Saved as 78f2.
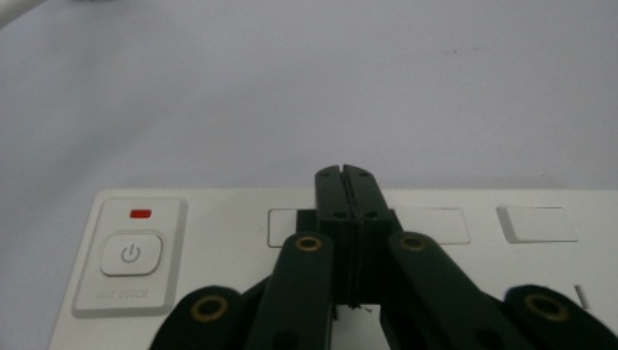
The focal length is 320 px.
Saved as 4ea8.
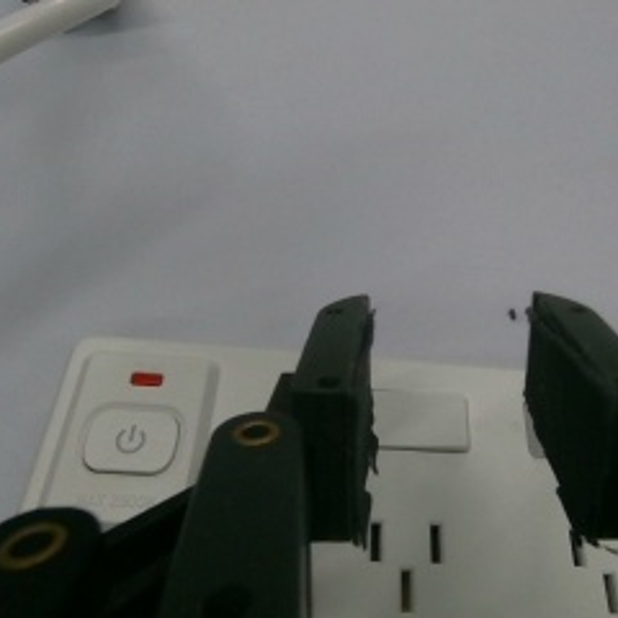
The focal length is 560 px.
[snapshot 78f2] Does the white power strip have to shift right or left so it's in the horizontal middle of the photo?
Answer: right
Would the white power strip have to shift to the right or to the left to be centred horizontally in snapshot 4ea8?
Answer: left
